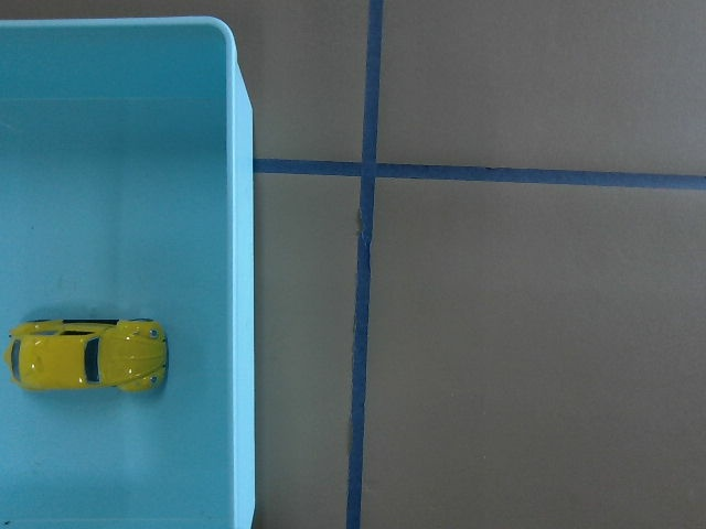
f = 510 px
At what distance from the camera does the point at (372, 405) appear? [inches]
14.6in
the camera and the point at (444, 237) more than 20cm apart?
yep
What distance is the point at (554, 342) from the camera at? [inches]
14.6in
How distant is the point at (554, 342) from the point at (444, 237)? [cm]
11.1cm
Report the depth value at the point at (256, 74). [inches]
14.5in
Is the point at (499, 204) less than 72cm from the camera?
yep
